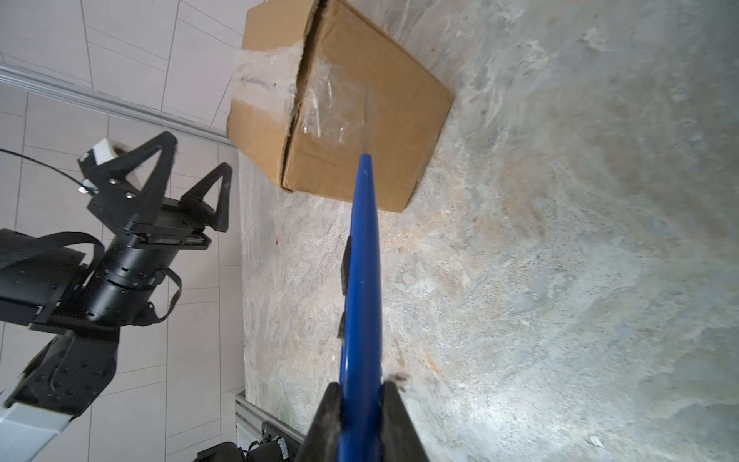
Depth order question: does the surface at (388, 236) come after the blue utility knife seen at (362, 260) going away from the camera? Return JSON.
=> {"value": true}
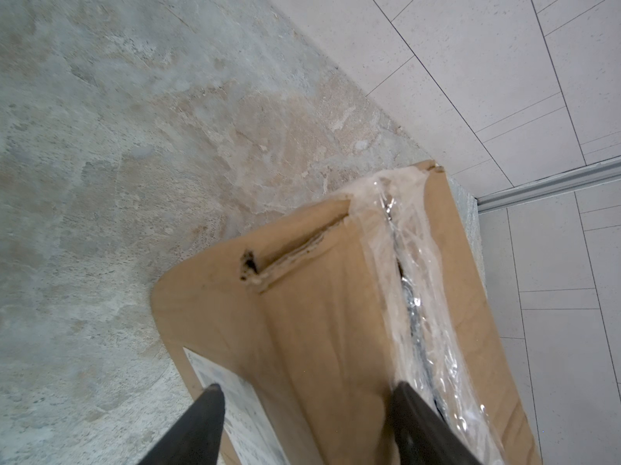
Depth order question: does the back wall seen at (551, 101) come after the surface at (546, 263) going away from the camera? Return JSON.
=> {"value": false}
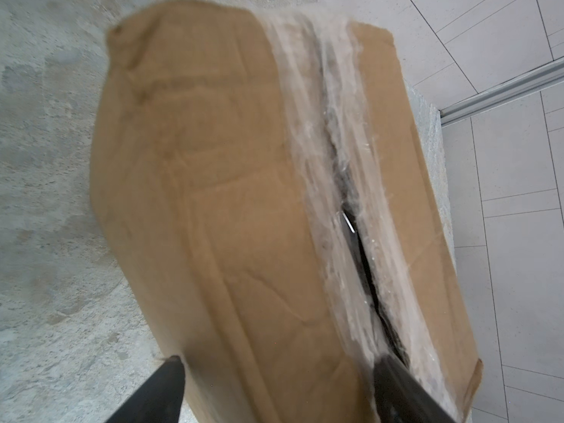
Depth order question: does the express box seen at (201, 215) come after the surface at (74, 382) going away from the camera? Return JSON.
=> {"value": false}
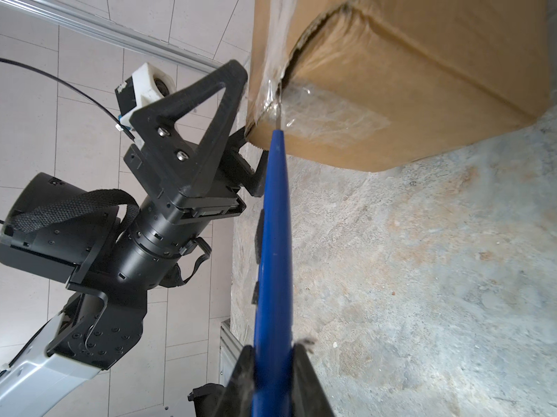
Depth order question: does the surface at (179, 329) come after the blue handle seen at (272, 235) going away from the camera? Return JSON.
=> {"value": true}
